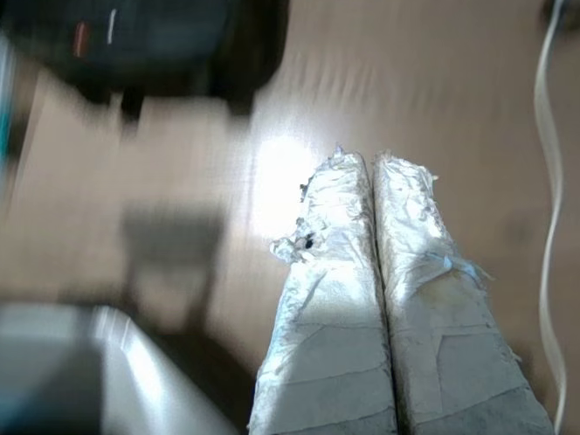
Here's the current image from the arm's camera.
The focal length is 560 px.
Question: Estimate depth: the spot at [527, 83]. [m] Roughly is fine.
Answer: 0.73 metres

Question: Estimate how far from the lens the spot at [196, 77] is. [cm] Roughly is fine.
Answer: 68 centimetres

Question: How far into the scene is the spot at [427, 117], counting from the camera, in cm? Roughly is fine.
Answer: 75 centimetres

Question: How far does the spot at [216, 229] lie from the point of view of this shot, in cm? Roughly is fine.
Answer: 78 centimetres

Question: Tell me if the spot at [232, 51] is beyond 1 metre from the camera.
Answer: No

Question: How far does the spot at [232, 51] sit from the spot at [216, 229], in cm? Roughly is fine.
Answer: 25 centimetres

